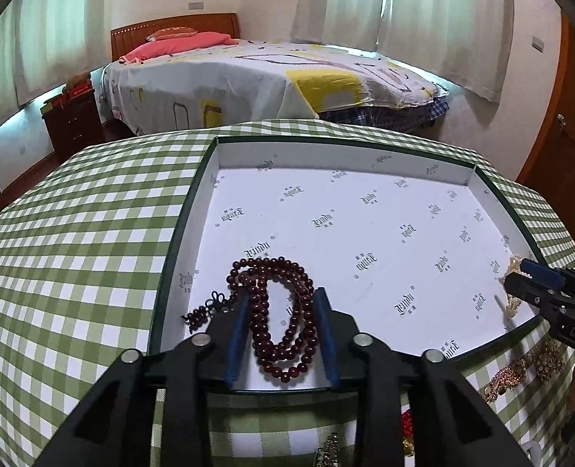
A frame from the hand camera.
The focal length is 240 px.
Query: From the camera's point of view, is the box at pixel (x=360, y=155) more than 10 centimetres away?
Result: yes
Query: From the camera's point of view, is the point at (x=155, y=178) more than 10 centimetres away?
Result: yes
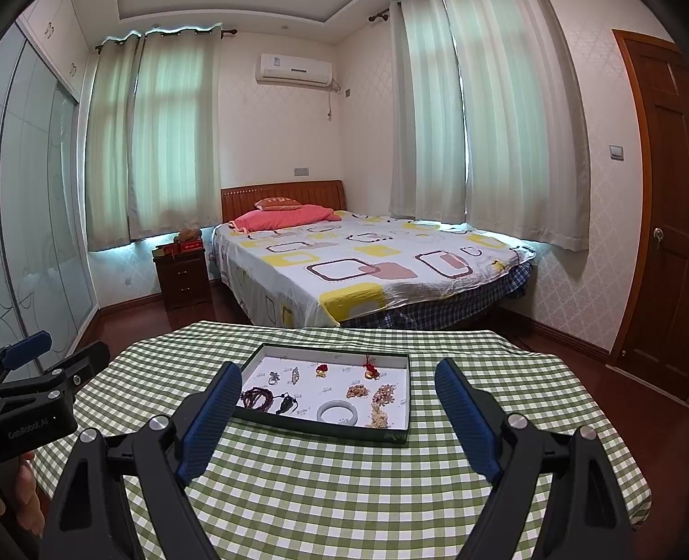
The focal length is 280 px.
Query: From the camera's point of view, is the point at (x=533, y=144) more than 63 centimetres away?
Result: yes
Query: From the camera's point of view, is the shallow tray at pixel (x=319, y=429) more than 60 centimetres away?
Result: no
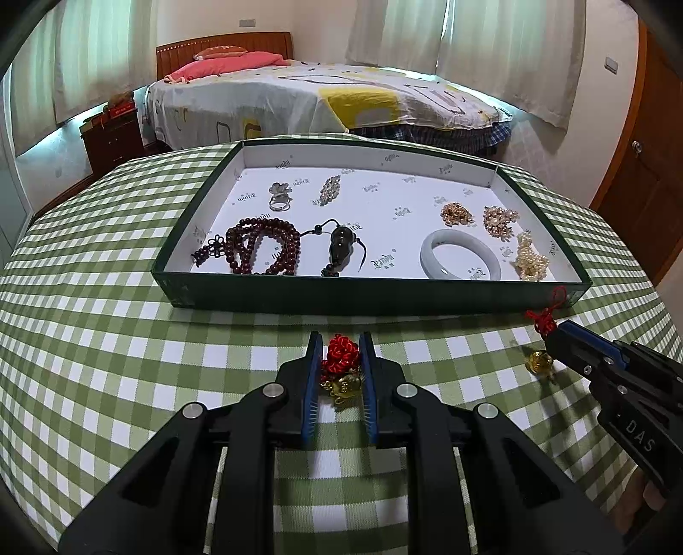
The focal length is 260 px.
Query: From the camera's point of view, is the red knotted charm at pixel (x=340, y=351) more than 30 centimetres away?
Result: no
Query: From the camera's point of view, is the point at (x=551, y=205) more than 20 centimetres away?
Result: yes
